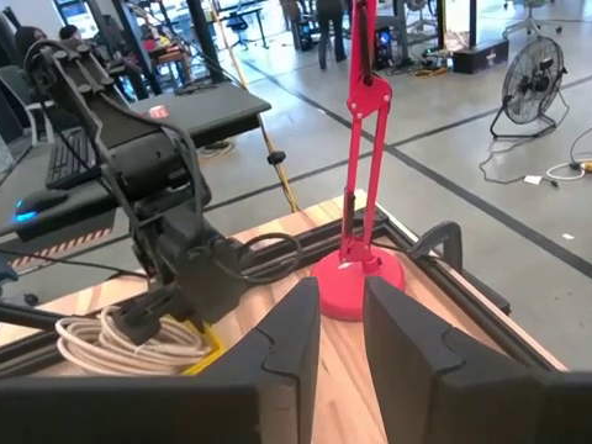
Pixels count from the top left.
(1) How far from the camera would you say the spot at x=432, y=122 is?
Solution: 3.23 metres
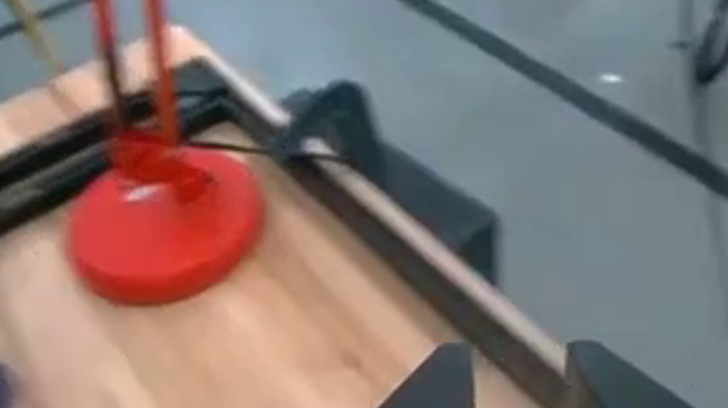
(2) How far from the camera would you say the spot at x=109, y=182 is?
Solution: 0.66 metres
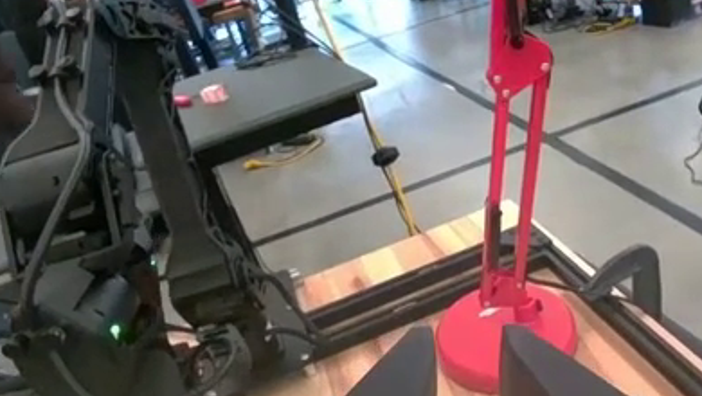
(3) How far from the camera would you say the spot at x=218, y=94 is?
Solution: 1.30 metres
